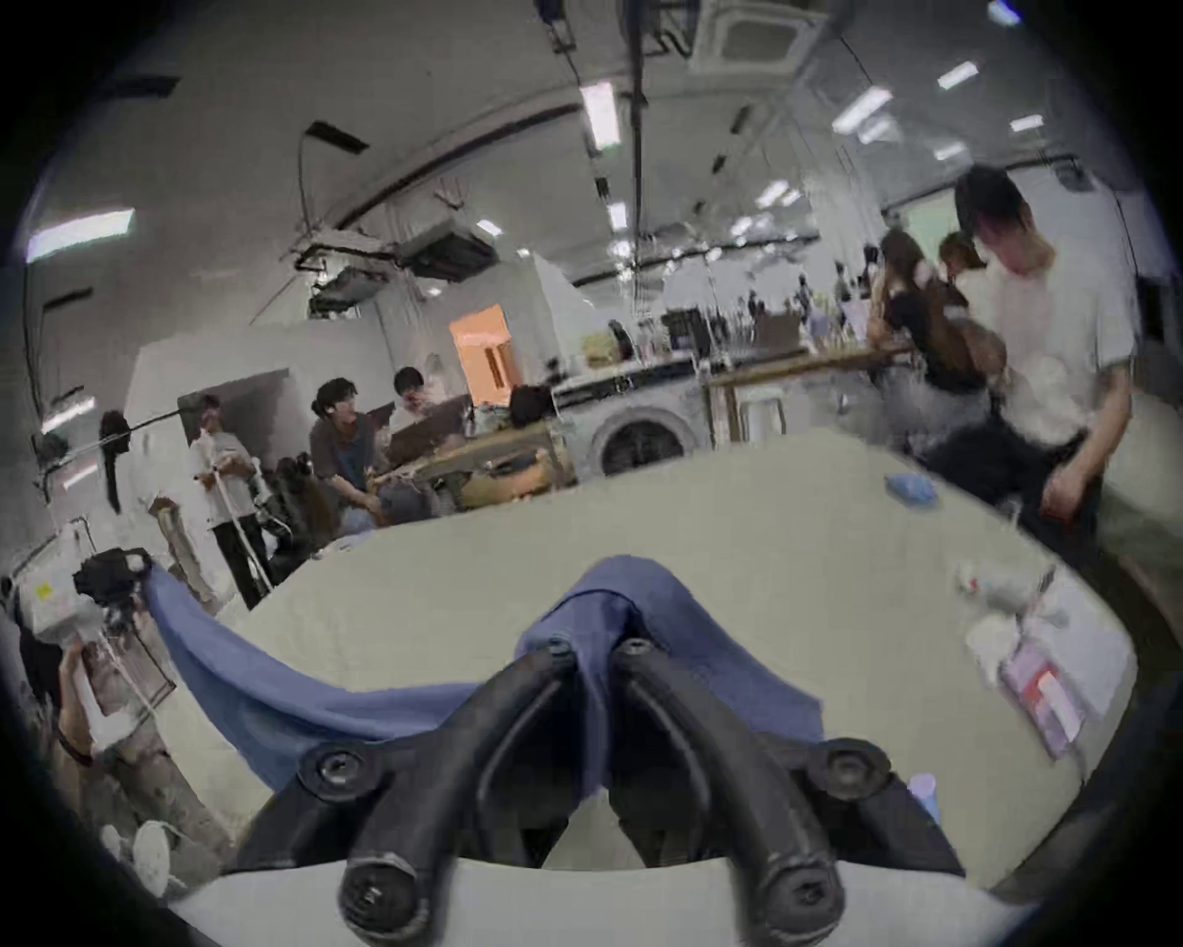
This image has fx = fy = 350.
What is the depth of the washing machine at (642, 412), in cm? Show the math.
Actual size ≈ 58.0 cm
Edge pixels: (563, 432), (703, 397)
Size in pixels = sqrt((703 - 563)^2 + (432 - 397)^2) = 144 px
Depth = focal length * actual size / size in pixels = 350 * 58.0 / 144 = 141.0 cm
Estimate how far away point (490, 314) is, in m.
5.824
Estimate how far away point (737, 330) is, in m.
7.333
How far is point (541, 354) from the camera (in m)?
6.014
